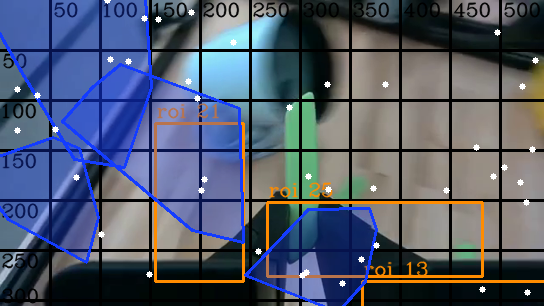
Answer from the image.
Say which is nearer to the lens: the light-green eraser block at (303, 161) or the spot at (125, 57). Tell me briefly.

It looks like the light-green eraser block at (303, 161) is nearer.

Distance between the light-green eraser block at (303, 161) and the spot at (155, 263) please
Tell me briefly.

Estimated: 7.1 centimeters.

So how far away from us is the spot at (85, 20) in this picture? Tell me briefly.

About 162.0 centimeters.

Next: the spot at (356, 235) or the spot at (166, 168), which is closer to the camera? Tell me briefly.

That would be the spot at (356, 235).

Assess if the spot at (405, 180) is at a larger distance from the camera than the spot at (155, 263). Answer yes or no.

Yes

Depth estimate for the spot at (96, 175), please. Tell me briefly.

Somewhere near 34.5 centimeters.

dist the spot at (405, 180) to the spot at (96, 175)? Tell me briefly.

Just about 40.8 centimeters.

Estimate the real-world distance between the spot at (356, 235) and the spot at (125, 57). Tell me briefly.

They're about 178.7 centimeters apart.

